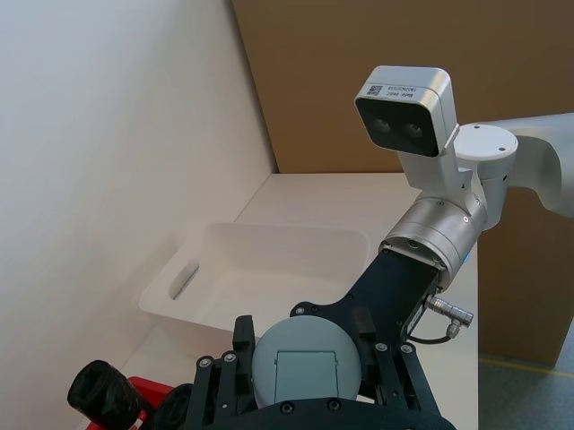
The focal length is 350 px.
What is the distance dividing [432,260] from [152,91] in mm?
530

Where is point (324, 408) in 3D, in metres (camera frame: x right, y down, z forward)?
(0.013, 0.073, 0.129)

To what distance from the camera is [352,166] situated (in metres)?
0.85

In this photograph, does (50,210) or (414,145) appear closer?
(414,145)

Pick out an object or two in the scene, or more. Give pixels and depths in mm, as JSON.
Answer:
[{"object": "pale blue cap", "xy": [305, 363], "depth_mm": 160}]

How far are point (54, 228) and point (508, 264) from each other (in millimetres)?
968

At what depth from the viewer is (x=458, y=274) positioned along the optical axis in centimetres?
56.0

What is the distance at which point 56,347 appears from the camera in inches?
18.19

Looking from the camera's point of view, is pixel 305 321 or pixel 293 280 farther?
pixel 293 280

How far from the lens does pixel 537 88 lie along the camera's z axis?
616 mm

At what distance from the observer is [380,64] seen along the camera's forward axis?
2.241 ft

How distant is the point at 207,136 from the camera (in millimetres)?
720

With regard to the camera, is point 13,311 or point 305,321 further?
point 13,311

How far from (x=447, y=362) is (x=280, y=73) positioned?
627 millimetres

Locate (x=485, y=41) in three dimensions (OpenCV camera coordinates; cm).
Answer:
(33.7, -28.9, 59.9)

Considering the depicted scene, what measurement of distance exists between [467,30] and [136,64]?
0.55 m

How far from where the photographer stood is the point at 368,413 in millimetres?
121

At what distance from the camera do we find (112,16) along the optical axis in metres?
0.51
